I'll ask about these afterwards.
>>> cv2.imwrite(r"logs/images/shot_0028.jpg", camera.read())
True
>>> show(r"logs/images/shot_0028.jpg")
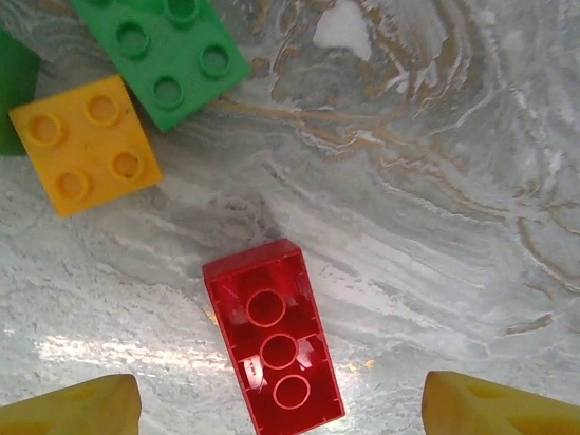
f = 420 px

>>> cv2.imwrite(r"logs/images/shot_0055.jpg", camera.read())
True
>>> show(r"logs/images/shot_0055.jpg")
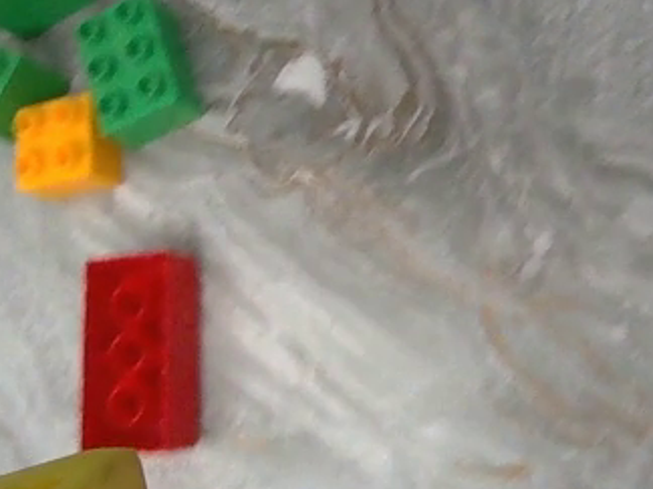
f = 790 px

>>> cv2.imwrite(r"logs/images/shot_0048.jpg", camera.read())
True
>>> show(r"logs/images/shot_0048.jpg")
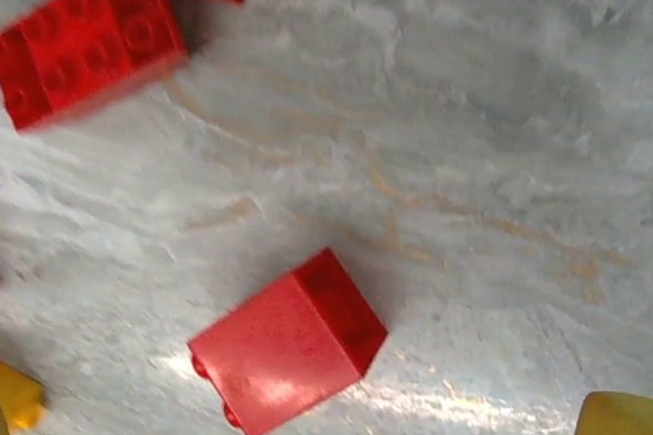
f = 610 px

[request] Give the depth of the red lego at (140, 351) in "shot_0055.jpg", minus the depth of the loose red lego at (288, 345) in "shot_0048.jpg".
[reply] 4.0 inches
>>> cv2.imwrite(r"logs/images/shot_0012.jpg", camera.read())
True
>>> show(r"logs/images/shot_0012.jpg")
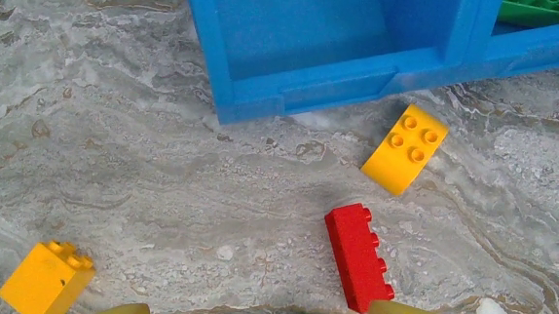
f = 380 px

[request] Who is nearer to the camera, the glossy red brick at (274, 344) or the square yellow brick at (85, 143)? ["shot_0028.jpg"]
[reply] the square yellow brick
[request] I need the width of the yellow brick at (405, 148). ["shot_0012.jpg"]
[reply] 1.2 inches
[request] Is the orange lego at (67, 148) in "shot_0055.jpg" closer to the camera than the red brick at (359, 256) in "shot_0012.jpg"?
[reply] no
